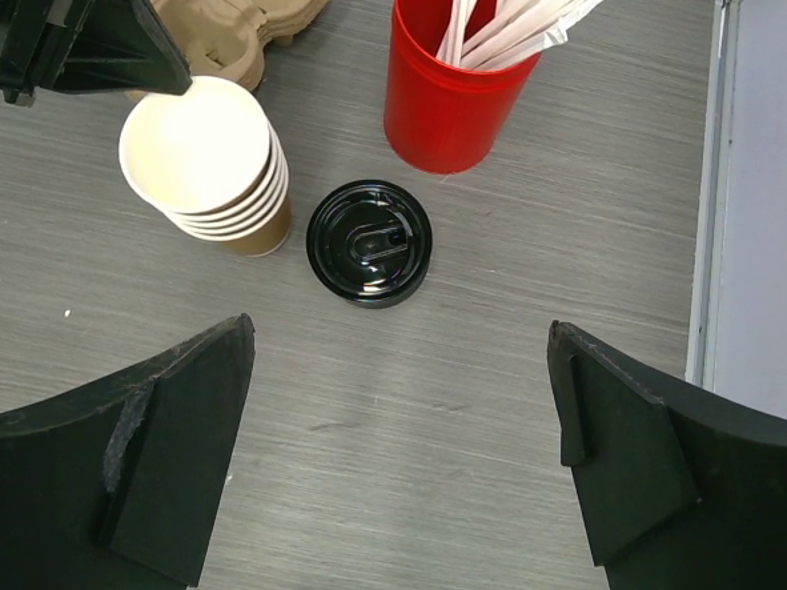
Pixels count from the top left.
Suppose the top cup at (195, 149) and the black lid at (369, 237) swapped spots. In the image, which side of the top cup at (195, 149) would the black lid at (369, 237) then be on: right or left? left
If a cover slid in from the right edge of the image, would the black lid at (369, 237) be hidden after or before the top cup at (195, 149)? before
